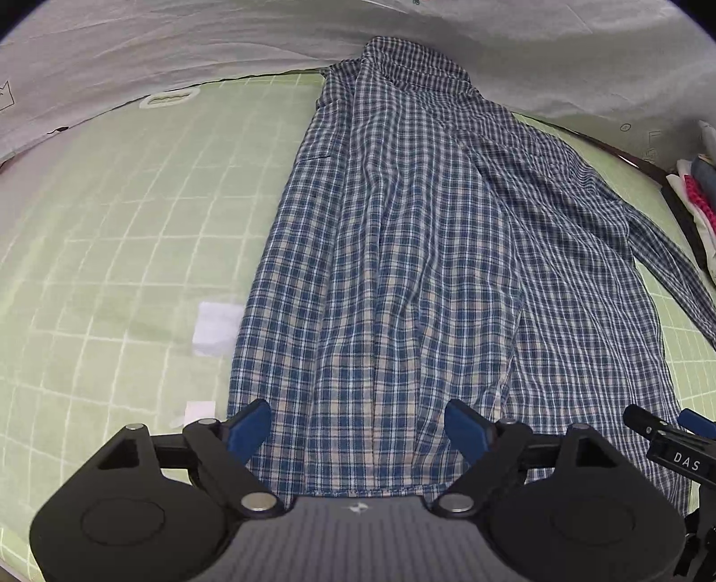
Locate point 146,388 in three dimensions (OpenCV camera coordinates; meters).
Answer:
(-0.133, 0.044, 0.184)

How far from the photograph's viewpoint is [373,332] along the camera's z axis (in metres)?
0.201

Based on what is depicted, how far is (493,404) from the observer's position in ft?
0.597

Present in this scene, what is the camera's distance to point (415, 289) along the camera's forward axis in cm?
22.1

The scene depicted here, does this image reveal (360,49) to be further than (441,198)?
Yes

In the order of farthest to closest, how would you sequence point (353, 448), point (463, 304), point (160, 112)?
point (160, 112), point (463, 304), point (353, 448)

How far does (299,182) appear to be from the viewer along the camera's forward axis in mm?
265

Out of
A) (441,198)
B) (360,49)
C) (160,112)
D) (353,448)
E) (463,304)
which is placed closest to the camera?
(353,448)

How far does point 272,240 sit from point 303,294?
4.7 centimetres

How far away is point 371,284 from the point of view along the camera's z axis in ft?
0.698

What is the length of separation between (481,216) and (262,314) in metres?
0.185

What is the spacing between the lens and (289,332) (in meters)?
0.210

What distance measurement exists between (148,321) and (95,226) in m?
0.136

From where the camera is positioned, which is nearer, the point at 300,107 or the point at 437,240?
the point at 437,240

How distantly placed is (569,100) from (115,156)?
721 mm

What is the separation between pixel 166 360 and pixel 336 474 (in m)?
0.130

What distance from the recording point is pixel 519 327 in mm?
239

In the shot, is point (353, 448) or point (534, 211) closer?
point (353, 448)

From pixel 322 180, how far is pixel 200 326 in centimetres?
15.8

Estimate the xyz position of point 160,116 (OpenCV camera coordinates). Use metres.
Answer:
(-0.251, -0.268, 0.328)

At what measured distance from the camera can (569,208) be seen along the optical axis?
0.322m

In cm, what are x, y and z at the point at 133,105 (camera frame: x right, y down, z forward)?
(-32.6, -32.0, 34.3)

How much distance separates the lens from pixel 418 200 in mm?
247
